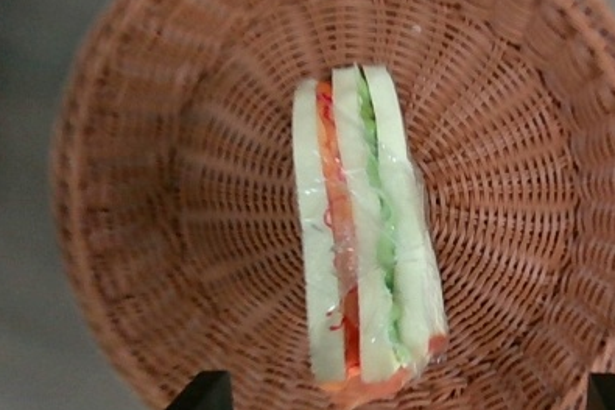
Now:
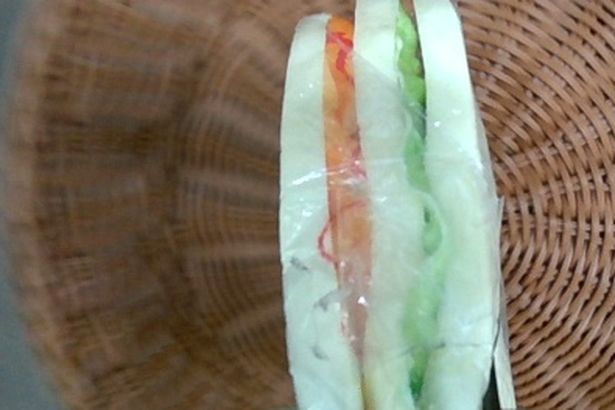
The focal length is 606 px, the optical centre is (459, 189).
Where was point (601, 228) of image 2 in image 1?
[485, 217]
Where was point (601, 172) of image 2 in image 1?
[488, 179]
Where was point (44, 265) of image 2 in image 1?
[81, 216]
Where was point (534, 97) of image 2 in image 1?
[445, 123]
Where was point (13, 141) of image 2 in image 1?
[68, 124]
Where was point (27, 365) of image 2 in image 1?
[39, 295]
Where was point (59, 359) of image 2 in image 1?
[88, 285]
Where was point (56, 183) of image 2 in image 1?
[94, 156]
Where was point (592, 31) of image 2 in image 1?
[489, 82]
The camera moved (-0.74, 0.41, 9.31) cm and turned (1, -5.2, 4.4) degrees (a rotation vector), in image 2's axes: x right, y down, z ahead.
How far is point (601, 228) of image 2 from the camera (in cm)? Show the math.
Same point in image 1: (485, 217)
Lens distortion: small
With the camera's turn undone = (485, 217) rotated by (-1, 5.2, -4.4) degrees = (543, 224)
Disparity in x = 543 - 601 = -58 px
Pixels from centre = 543 - 459 = 84 px
Depth = (focal length × move right - pixels from centre × move ahead) / disparity = (606 × (-0.74) - 84 × 9.31) / (-58) = (-448.44 - 782.04) / (-58) = -1230.48 / (-58) = 21.2 cm
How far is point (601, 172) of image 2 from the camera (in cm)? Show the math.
Same point in image 1: (488, 179)
Lens distortion: small
With the camera's turn undone = (488, 179) rotated by (-1, 5.2, -4.4) degrees = (543, 185)
Disparity in x = 543 - 601 = -58 px
Pixels from centre = 543 - 459 = 84 px
Depth = (focal length × move right - pixels from centre × move ahead) / disparity = (606 × (-0.74) - 84 × 9.31) / (-58) = (-448.44 - 782.04) / (-58) = -1230.48 / (-58) = 21.2 cm
